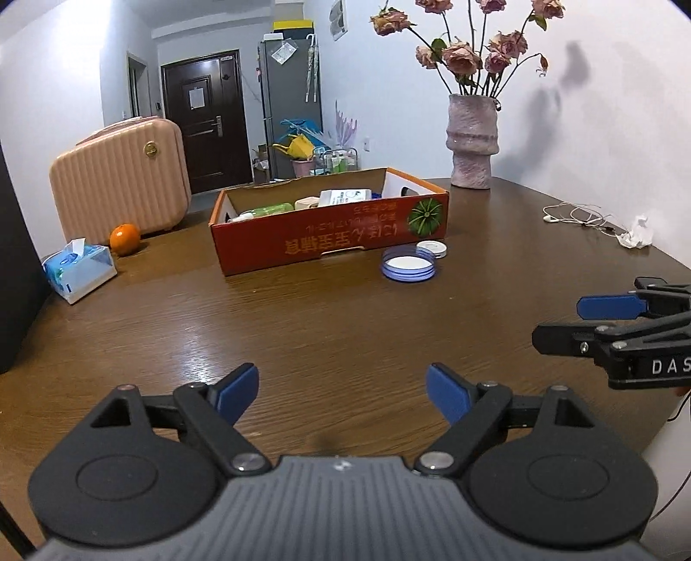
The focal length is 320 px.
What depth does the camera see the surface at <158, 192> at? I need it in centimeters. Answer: 52 centimeters
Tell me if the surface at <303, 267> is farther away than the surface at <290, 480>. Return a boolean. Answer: true
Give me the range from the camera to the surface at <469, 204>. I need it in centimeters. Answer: 60 centimeters
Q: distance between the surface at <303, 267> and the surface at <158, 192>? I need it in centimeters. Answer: 37 centimeters
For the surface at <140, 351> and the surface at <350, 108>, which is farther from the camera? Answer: the surface at <350, 108>
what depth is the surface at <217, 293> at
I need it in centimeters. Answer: 35 centimeters
